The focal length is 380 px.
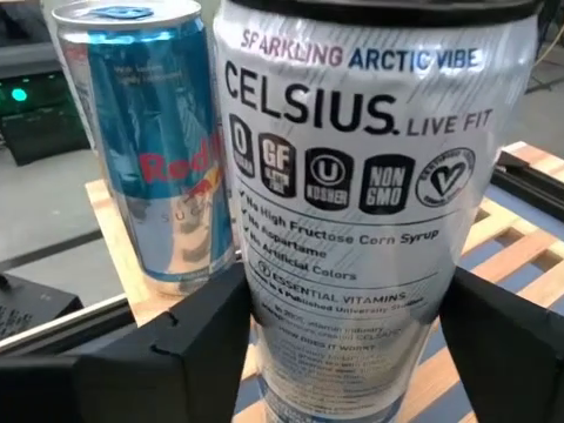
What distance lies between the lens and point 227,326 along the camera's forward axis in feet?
0.267

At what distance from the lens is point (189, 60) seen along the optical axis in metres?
0.152

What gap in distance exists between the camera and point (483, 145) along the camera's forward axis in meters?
0.058

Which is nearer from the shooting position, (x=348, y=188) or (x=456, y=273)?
(x=348, y=188)

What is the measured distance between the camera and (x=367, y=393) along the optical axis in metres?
0.096

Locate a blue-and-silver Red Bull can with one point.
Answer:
(155, 154)

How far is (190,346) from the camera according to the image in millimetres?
64

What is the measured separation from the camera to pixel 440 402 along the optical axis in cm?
18.2

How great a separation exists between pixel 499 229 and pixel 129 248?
0.260m

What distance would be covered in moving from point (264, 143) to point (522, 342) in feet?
0.190

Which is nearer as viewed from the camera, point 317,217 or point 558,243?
point 317,217

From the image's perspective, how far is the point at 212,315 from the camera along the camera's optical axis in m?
0.074

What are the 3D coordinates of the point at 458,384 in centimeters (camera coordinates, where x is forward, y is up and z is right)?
(18.8, -9.0, 9.1)

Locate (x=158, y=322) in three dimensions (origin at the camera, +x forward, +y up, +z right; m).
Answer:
(0.072, -0.021, -0.023)

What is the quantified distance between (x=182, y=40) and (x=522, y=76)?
12.6 centimetres

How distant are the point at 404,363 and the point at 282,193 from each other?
6.0 cm

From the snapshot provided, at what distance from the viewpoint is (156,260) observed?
0.673 feet

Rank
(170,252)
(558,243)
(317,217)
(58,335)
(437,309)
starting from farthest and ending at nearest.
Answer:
(58,335), (558,243), (170,252), (437,309), (317,217)
